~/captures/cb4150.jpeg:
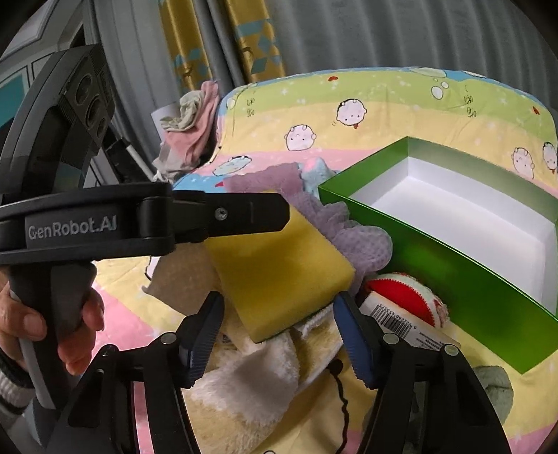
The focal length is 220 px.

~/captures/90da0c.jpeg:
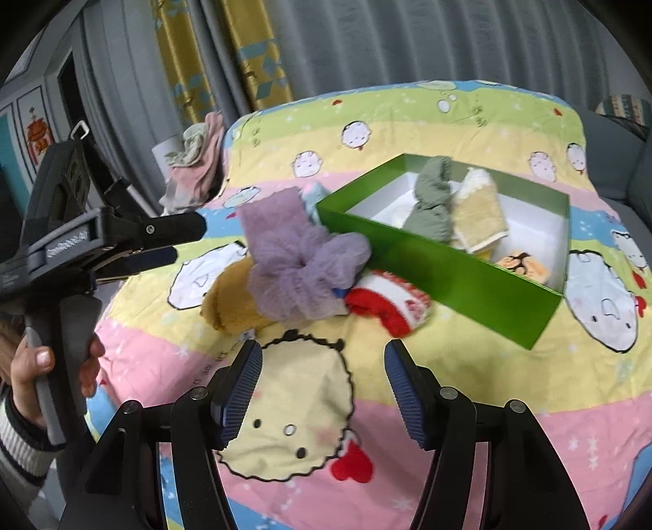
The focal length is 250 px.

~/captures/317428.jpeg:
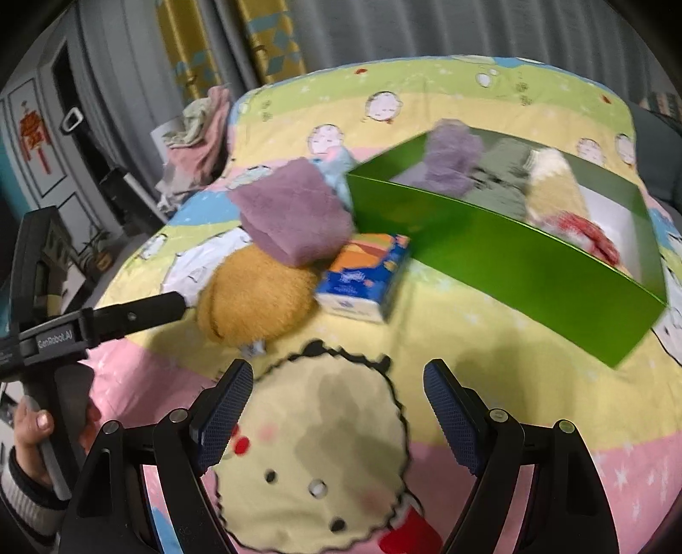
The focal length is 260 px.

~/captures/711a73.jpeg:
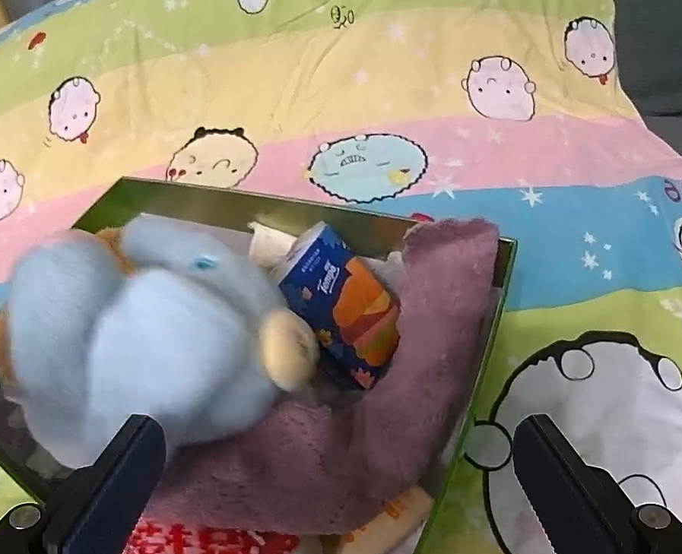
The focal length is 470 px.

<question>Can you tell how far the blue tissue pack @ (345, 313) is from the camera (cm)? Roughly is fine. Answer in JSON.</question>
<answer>{"value_cm": 22}</answer>
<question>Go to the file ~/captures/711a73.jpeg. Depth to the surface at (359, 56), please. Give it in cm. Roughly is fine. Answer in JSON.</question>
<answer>{"value_cm": 42}</answer>
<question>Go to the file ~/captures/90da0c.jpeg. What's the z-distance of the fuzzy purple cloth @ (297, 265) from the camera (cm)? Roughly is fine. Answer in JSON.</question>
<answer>{"value_cm": 23}</answer>
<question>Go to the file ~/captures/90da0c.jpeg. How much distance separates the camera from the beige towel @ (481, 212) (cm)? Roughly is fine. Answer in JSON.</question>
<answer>{"value_cm": 19}</answer>
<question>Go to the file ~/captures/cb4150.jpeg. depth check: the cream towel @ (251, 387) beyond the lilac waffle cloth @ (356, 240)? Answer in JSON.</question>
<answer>{"value": false}</answer>
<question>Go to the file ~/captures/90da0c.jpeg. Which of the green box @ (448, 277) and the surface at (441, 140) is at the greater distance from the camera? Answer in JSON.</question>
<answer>{"value": "surface at (441, 140)"}</answer>
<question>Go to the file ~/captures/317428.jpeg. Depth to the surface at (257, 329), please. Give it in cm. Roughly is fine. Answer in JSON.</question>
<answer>{"value_cm": 18}</answer>
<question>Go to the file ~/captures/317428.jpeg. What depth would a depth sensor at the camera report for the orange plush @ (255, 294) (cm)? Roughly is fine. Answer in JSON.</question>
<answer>{"value_cm": 20}</answer>
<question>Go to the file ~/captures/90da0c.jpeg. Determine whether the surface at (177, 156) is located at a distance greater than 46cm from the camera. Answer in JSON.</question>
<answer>{"value": true}</answer>
